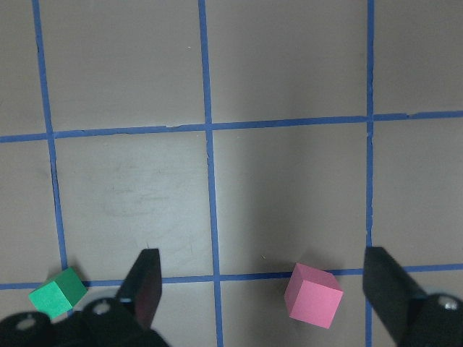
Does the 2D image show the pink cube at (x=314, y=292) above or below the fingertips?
below
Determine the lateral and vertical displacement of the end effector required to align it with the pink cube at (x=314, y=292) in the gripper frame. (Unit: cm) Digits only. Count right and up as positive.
+8.9, -18.9
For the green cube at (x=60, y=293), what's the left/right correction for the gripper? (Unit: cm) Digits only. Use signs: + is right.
-27.6
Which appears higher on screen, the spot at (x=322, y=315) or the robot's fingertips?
the robot's fingertips
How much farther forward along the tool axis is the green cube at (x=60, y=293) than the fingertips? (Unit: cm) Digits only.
29.1
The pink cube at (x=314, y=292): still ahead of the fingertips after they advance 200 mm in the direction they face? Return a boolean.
true
